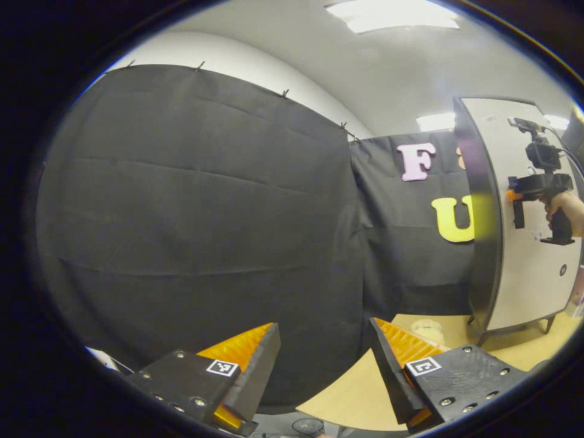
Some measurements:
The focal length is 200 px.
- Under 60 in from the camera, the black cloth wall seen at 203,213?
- Yes
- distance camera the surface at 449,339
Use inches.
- 16.1 in
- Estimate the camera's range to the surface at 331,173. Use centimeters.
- 114.9 cm
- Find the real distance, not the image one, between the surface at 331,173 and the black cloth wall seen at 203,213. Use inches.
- 32.0 in
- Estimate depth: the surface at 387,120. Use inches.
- 103.1 in
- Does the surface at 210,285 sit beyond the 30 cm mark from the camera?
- Yes
